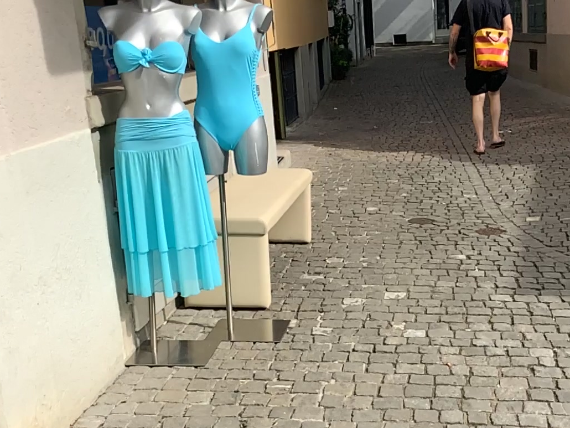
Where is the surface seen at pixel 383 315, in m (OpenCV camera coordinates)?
(0.48, 0.49, 4.26)

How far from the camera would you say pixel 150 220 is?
368 cm

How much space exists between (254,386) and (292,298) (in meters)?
1.15

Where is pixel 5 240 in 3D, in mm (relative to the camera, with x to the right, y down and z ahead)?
(-893, 87, 2880)

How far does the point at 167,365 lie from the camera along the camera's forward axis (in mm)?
3727

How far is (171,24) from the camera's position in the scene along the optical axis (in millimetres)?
3639

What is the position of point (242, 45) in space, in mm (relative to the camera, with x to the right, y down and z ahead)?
(-179, -713, 3816)

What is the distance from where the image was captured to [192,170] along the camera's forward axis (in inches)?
143

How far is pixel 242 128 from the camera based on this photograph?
3866 mm

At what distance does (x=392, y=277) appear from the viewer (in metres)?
4.84

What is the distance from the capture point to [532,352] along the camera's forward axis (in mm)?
3701

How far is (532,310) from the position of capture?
4.22 meters

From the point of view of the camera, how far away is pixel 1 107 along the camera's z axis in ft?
9.55
